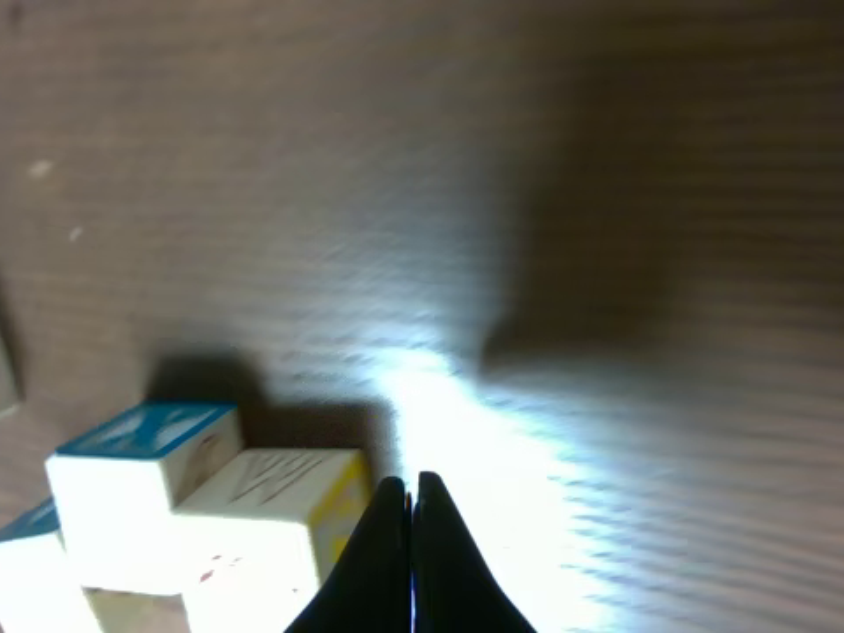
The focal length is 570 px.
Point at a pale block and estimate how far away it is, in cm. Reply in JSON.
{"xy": [130, 468], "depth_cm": 11.4}
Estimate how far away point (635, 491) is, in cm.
11.5
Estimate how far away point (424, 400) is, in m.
0.12
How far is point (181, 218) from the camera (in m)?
0.13
